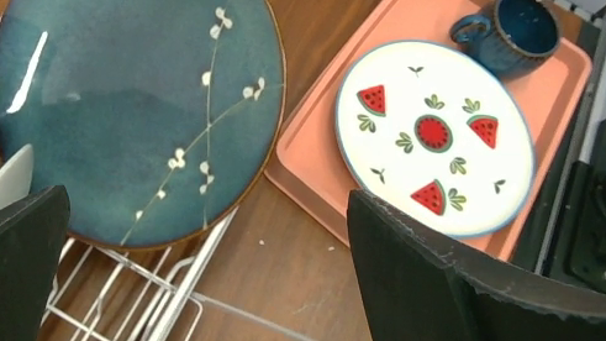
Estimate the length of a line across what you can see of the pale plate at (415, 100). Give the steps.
Real span ≈ 20.4 cm
Edges: (345, 79), (528, 191)
Span in the image = √((528 - 345)² + (191 - 79)²) = 215 px
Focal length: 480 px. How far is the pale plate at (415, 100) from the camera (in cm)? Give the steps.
Distance = focal length · real span / span in the image = 480 · 20.4 / 215 = 45.5 cm
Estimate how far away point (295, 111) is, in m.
0.491
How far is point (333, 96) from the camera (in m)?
0.482
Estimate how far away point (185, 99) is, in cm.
31.8
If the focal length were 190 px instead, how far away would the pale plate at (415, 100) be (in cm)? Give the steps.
Distance = focal length · real span / span in the image = 190 · 20.4 / 215 = 18.0 cm
